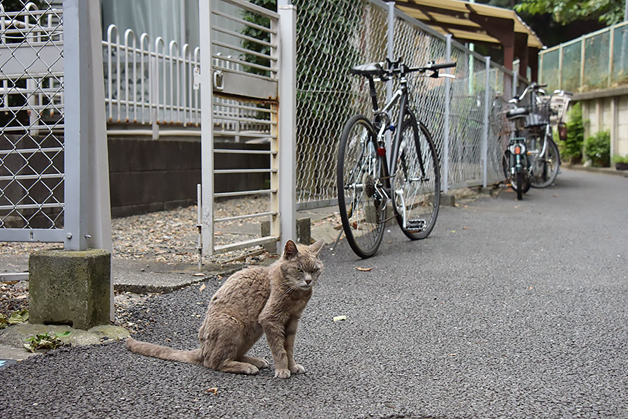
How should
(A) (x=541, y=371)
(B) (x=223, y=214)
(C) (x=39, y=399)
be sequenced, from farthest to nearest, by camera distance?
1. (B) (x=223, y=214)
2. (A) (x=541, y=371)
3. (C) (x=39, y=399)

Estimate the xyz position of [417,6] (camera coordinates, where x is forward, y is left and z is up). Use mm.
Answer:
(13891, -2265, 4430)

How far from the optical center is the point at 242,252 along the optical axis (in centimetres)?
518

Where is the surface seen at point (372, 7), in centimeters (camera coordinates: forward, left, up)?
(669, -62, 213)

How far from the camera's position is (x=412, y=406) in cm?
235

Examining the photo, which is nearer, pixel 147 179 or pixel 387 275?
pixel 387 275

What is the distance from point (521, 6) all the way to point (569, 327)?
80.6 ft

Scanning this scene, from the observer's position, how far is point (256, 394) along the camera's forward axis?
242 cm

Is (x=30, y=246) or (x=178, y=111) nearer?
(x=30, y=246)

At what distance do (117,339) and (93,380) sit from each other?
45 cm

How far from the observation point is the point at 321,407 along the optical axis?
233 centimetres

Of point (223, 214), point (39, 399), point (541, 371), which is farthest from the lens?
point (223, 214)

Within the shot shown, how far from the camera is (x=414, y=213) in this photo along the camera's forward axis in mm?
6098

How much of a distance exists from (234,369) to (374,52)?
493 centimetres

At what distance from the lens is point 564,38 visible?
35.5m

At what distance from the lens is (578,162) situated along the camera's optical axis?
21.4 meters

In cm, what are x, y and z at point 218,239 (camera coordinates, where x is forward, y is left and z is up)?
(565, 85, -27)

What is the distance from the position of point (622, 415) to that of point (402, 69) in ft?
12.2

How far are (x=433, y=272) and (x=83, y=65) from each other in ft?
9.37

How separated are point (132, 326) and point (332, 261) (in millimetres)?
2097

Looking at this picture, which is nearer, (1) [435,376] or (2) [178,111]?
(1) [435,376]

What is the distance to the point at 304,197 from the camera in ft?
18.4

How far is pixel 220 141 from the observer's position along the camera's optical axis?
31.1ft
